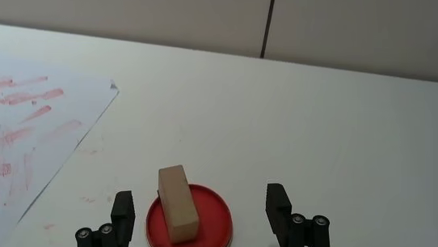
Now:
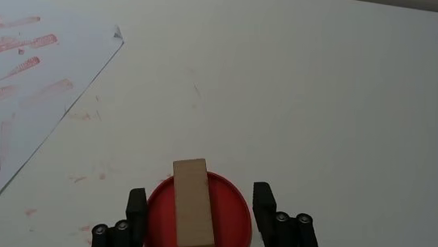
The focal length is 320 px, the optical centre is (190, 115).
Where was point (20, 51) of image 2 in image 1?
[33, 102]
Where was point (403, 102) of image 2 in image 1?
[339, 133]
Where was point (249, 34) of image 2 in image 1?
[219, 88]
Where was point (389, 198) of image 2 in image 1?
[333, 201]
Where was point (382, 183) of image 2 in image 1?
[328, 191]
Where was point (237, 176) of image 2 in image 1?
[216, 191]
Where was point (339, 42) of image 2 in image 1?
[289, 92]
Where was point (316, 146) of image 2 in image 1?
[276, 167]
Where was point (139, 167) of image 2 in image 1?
[137, 188]
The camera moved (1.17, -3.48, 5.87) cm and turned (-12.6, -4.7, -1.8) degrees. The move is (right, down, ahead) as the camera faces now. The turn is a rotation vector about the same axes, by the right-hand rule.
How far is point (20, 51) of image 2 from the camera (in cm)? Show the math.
In image 1: (33, 102)
Lens distortion: small
Without the rotation = (33, 102) rotated by (12.6, 4.7, 1.8) degrees = (61, 27)
Disparity in x = 61 − 20 = 41 px
Pixels from centre = 61 − 190 = -129 px
Depth = (focal length × move right − pixels from centre × move ahead) ÷ disparity = (320 × 1.17 − (-129) × 5.87) ÷ 41 = (374.4 − (-757.23)) ÷ 41 = 1131.63 ÷ 41 = 27.6 cm
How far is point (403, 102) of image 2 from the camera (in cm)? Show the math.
In image 1: (339, 133)
Lens distortion: small
Without the rotation = (339, 133) rotated by (12.6, 4.7, 1.8) degrees = (375, 67)
Disparity in y = 67 − 102 = -35 px
Pixels from centre = 67 − 115 = -48 px
Depth = (focal length × move down − pixels from centre × move ahead) ÷ disparity = (320 × (-3.48) − (-48) × 5.87) ÷ (-35) = (-1113.6 − (-281.76)) ÷ (-35) = -831.84 ÷ (-35) = 23.8 cm
